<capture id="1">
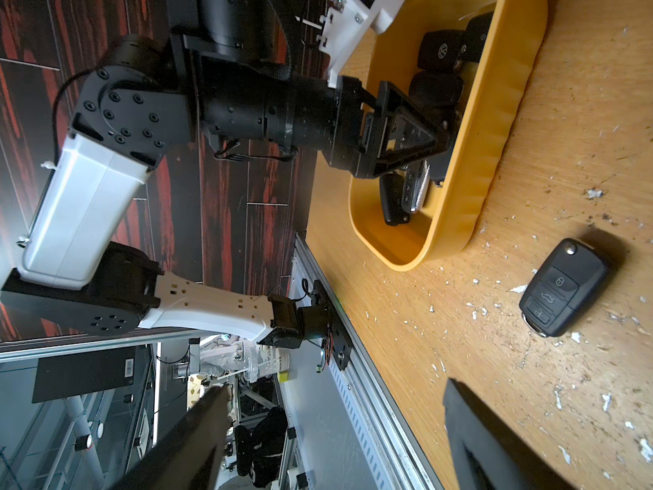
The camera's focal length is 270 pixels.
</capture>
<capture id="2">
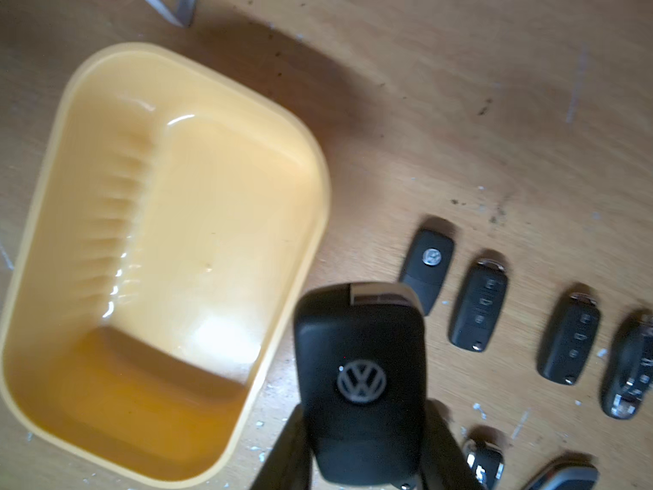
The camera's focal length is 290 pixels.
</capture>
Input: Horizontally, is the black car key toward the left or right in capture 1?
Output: Right
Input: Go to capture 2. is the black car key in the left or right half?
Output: Right
